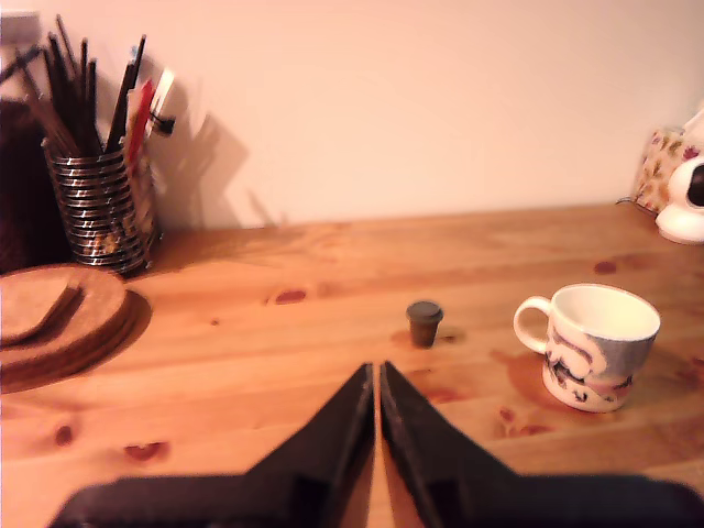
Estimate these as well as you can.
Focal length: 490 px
the coffee capsule at [424, 323] grasp width: 31 mm.
farther one between the coffee capsule at [424, 323] and the coffee cup at [590, 344]: The coffee capsule.
